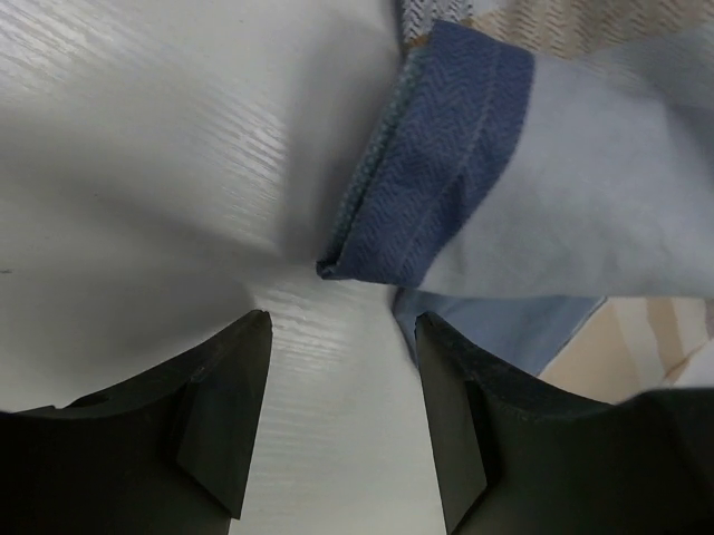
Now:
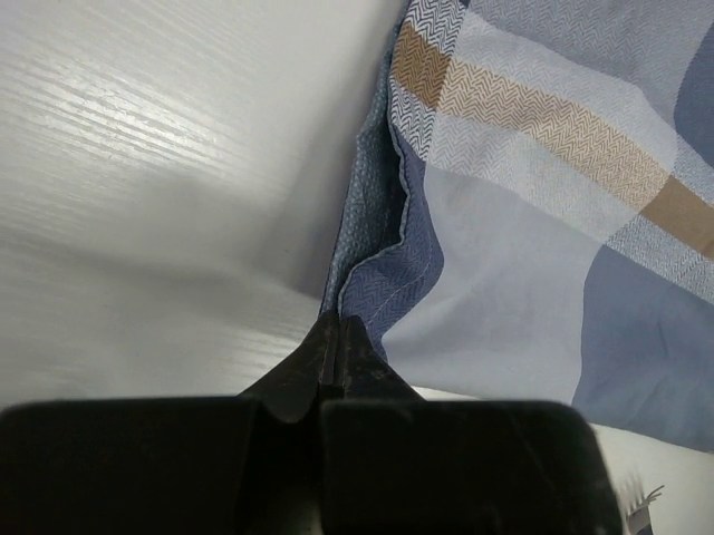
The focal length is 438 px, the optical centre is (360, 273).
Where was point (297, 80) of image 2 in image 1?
out of view
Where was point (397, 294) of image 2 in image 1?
moved
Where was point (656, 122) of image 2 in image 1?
out of view
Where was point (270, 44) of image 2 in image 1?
out of view
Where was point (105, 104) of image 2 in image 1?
out of view
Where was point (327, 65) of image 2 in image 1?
out of view
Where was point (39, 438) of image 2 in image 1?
on the gripper
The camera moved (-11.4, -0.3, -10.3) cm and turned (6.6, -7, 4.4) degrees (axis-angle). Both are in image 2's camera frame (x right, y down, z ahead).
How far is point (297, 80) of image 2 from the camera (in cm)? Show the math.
Same point in image 1: out of view, so can't triangulate
Estimated depth ≈ 17.5 cm
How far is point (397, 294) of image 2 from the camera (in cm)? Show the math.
Same point in image 1: it moved, so can't triangulate
Estimated depth ≈ 18.1 cm
